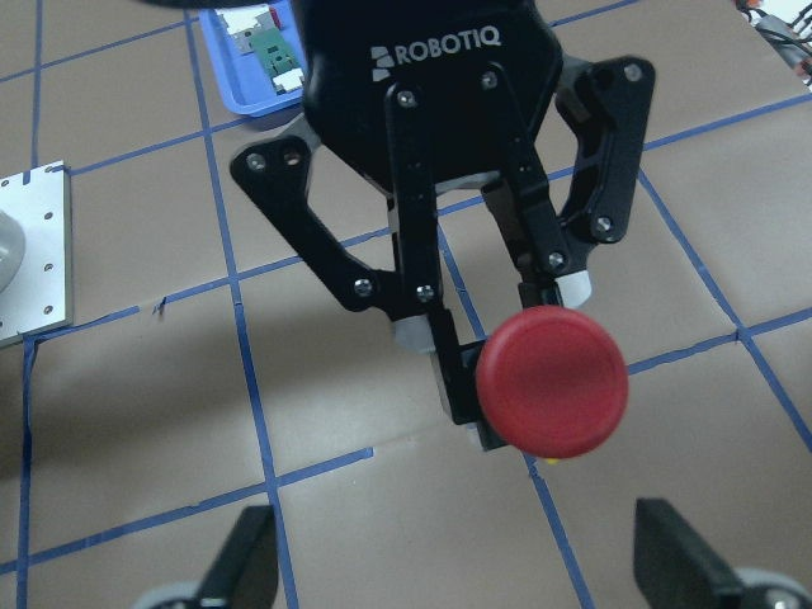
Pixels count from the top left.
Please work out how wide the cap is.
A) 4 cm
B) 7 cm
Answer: A
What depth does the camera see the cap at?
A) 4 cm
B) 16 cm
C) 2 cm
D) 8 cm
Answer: B
